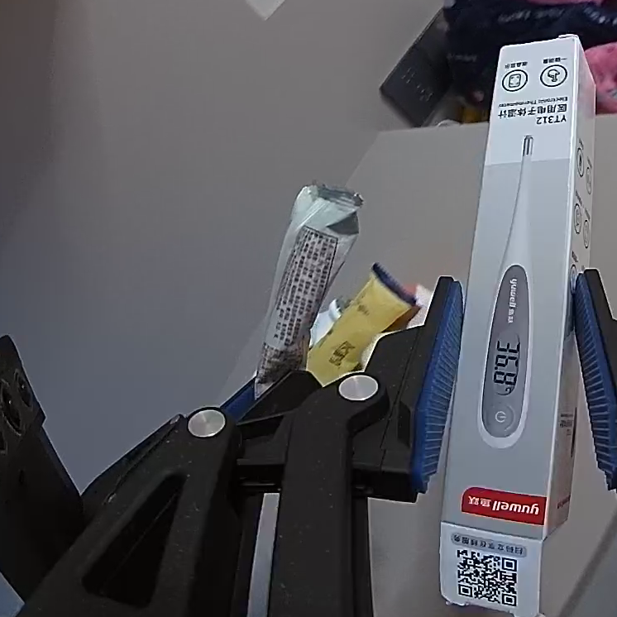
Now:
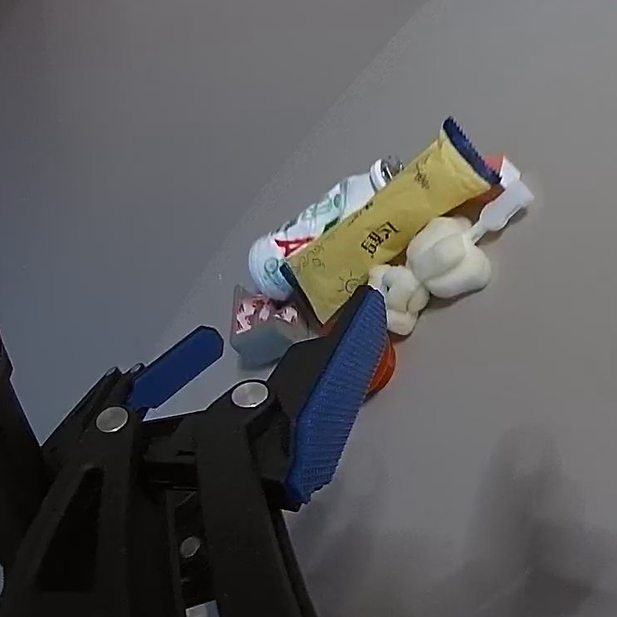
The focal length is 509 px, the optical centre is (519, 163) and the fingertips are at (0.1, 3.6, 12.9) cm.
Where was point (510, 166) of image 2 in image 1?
[424, 290]
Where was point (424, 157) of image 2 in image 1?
[363, 293]
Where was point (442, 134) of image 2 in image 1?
[372, 275]
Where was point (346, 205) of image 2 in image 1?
[315, 334]
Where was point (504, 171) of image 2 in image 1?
[418, 295]
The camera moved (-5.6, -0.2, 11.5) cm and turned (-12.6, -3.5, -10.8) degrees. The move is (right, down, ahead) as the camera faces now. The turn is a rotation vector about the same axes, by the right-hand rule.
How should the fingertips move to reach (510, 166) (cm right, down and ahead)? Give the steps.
In image 1: (424, 290)
Lens distortion: too large to triangulate
Depth by eye: about 29.6 cm
Right of the camera = (x - centre x) * depth / focal length = (510 - 519) * 29.6 / 509 = -0.5 cm
Down from the camera = (y - centre y) * depth / focal length = (166 - 163) * 29.6 / 509 = 0.2 cm
Offset = (right, down, depth) - fingertips = (-0.5, 0.2, 29.6) - (0.1, 3.6, 12.9) = (-0.6, -3.4, 16.7) cm
Between the fingers? no
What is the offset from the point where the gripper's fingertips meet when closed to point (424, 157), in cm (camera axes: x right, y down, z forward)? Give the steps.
In image 1: (363, 293)
Lens distortion: too large to triangulate
Depth by eye: about 27.9 cm
Right of the camera = (x - centre x) * depth / focal length = (424 - 519) * 27.9 / 509 = -5.2 cm
Down from the camera = (y - centre y) * depth / focal length = (157 - 163) * 27.9 / 509 = -0.3 cm
Offset = (right, down, depth) - fingertips = (-5.2, -0.3, 27.9) - (0.1, 3.6, 12.9) = (-5.3, -3.9, 15.0) cm
Between the fingers? no
